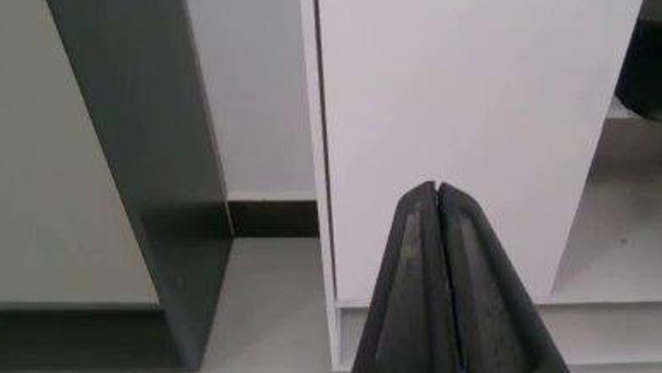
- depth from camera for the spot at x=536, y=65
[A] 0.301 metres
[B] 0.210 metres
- A
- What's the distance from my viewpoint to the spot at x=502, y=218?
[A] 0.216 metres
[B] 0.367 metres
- B
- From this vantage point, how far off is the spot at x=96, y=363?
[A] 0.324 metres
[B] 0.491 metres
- B
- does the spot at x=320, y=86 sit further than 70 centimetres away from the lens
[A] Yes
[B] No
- B
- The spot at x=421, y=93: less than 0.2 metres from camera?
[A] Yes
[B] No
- B
